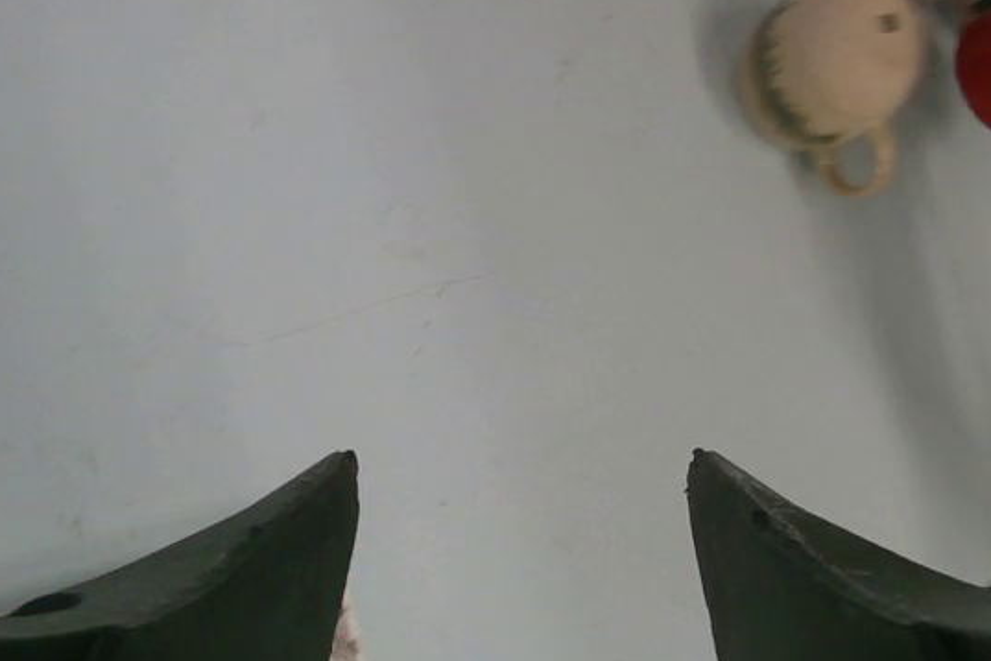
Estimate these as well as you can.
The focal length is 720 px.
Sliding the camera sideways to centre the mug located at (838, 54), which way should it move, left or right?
right

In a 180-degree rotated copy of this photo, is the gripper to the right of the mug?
yes

